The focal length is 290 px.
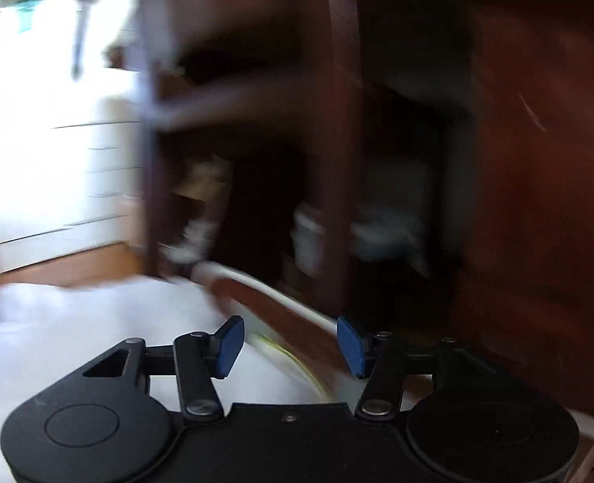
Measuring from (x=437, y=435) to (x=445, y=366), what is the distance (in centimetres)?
3.1

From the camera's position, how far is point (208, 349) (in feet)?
0.307

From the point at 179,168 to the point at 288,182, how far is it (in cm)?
36.7

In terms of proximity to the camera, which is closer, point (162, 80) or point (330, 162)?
point (330, 162)

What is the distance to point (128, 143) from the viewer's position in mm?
1186

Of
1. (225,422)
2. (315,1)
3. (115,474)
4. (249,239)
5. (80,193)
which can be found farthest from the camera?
(80,193)

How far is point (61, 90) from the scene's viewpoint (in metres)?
0.863

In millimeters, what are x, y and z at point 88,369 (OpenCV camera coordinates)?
(-59, 36, 64)

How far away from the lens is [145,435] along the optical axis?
0.042 meters

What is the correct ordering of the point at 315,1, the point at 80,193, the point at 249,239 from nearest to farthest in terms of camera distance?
the point at 315,1 → the point at 249,239 → the point at 80,193

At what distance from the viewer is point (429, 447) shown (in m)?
0.041

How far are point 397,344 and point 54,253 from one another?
1.425m

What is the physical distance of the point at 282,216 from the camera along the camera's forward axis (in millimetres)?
815

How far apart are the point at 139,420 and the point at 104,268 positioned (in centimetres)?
105.1

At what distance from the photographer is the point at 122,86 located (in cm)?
107.9

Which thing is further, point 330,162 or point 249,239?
point 249,239

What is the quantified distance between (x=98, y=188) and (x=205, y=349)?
1.372 meters

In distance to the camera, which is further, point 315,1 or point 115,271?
point 115,271

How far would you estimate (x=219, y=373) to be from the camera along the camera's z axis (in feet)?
0.304

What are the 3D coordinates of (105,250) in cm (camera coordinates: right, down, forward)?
(-79.6, 2.9, 105.5)

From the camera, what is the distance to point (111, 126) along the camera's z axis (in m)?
1.097

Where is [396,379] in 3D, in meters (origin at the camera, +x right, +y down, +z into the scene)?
(0.026, 0.035, 0.067)

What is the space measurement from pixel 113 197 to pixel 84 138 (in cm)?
32.0
